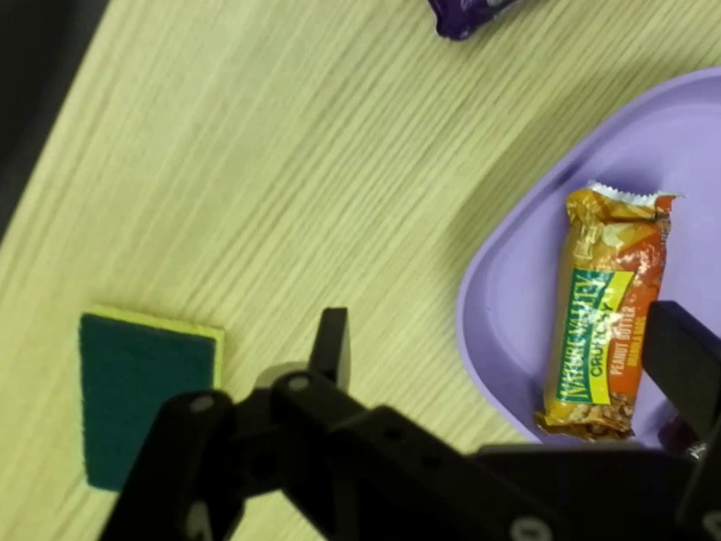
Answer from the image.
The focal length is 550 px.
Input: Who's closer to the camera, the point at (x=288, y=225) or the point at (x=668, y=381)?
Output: the point at (x=668, y=381)
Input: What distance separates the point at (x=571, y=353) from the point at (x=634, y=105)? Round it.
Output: 4 in
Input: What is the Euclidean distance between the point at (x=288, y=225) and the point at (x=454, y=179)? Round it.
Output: 3 in
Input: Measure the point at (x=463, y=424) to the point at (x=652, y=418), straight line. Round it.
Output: 4 in
